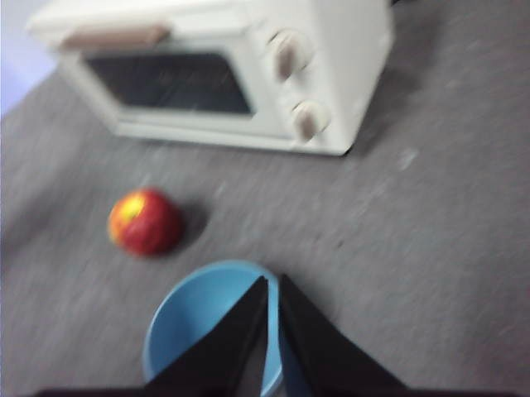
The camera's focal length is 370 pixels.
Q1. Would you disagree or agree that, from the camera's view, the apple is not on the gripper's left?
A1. disagree

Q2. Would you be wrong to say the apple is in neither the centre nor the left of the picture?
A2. yes

